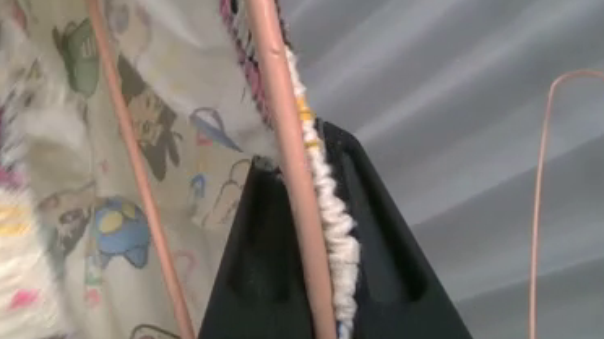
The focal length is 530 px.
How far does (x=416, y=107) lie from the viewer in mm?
1266

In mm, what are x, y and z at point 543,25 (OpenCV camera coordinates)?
(471, -284, 1055)

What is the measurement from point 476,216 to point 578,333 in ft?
0.96

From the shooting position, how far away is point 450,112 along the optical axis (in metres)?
1.21

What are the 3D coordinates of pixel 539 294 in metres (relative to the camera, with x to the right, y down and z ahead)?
(0.476, 0.250, 1.098)

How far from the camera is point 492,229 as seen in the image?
118.1cm

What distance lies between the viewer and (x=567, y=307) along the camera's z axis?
3.496 feet

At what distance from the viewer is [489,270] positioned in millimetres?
1172

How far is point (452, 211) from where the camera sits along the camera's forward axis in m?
1.24

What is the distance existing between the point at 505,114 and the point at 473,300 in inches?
16.24

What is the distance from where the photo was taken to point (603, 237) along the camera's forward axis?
1016 mm

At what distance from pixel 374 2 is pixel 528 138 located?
1.595ft

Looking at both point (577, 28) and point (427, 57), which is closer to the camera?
point (577, 28)

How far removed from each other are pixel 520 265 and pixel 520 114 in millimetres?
312

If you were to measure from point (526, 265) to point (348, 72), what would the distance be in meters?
0.62

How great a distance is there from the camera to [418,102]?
1262 millimetres

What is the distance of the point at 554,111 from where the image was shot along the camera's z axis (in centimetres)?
106.2

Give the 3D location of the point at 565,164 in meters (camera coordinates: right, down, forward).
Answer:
(0.514, -0.011, 1.065)

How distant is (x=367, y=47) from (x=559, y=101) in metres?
0.47
